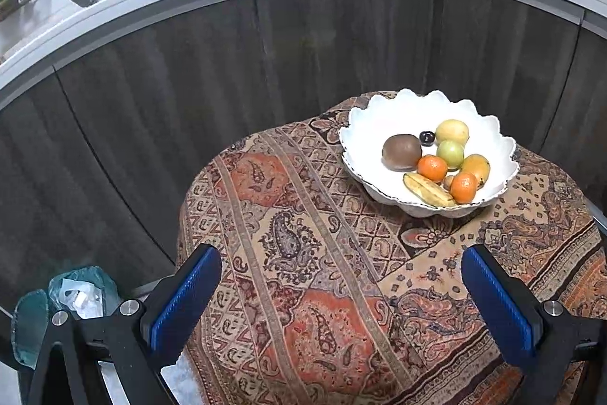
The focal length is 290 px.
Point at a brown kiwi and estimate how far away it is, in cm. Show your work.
Pixel: (400, 152)
Edges: (381, 153), (422, 153)
Size in pixels = 422 - 381 = 41 px
Real size ~ 6.3 cm
Depth = focal length * real size / size in pixels = 290 * 6.3 / 41 = 44.6 cm
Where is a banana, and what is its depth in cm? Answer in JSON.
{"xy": [428, 191], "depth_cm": 39.8}
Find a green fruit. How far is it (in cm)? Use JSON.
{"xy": [450, 154], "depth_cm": 44.0}
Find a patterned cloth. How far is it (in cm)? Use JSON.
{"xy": [345, 292], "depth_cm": 32.0}
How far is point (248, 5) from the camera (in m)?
0.454
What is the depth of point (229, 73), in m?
0.514
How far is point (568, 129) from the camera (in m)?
0.450
